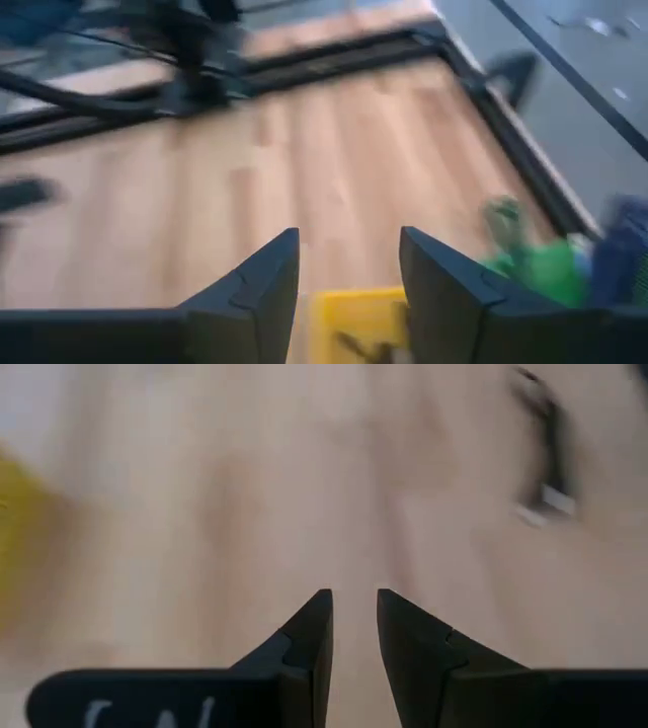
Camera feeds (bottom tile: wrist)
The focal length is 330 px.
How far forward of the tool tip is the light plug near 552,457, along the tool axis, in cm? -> Estimated 14.5 cm.
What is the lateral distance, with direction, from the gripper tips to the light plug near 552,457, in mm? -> 151 mm to the right.
